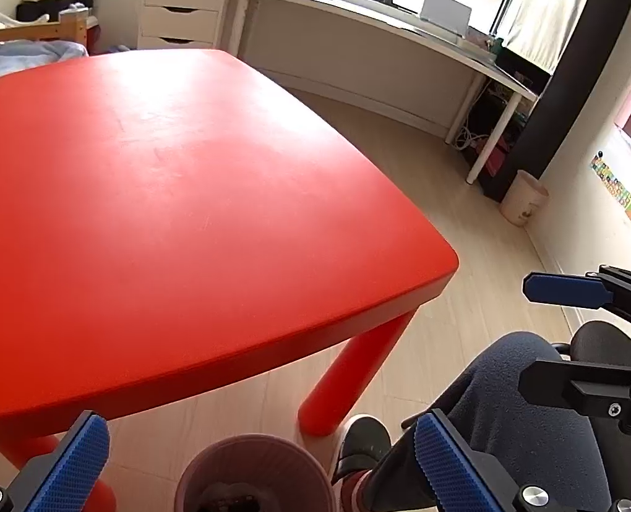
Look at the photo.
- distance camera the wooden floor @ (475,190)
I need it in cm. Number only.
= 182.9
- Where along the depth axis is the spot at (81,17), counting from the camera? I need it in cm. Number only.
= 74.1
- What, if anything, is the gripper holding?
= Nothing at all
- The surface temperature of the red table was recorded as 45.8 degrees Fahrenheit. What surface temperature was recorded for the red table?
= 45.8 degrees Fahrenheit
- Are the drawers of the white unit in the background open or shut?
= The drawers are shut.
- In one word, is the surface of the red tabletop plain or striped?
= Plain
